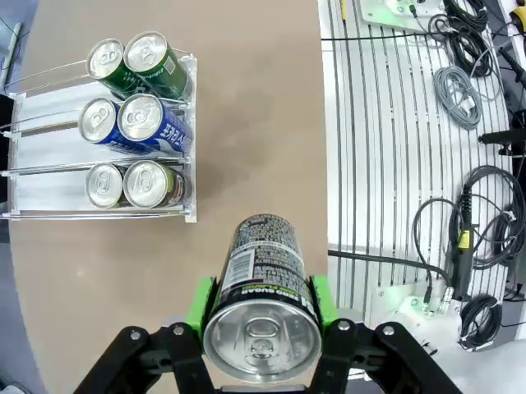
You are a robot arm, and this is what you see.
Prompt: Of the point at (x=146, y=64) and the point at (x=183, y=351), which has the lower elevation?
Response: the point at (x=146, y=64)

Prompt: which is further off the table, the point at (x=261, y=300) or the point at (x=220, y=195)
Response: the point at (x=261, y=300)

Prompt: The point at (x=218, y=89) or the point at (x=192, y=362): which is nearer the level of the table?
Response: the point at (x=218, y=89)

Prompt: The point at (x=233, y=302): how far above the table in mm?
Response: roughly 318 mm

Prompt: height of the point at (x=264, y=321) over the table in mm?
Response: roughly 318 mm

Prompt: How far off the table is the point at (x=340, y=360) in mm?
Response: roughly 342 mm

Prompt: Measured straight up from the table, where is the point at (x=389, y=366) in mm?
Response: roughly 337 mm

